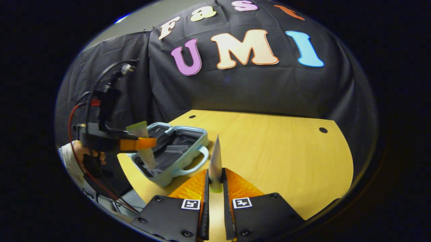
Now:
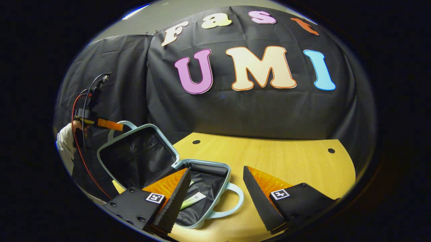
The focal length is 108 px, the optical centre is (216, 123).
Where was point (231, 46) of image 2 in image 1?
[216, 33]
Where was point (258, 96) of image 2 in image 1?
[242, 73]
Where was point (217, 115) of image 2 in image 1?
[208, 92]
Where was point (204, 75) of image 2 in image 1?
[194, 59]
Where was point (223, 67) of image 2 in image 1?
[209, 51]
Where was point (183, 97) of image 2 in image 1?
[180, 79]
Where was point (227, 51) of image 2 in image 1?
[212, 38]
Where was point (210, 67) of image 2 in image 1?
[198, 52]
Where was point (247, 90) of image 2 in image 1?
[231, 68]
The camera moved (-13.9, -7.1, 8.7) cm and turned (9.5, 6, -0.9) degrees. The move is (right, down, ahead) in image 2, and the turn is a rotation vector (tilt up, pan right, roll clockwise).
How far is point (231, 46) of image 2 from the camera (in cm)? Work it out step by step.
Same point in image 1: (216, 33)
Lens distortion: too large to triangulate
Estimated depth ≈ 49.3 cm
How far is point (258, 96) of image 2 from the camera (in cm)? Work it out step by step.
Same point in image 1: (242, 73)
Lens distortion: too large to triangulate
Estimated depth ≈ 55.8 cm
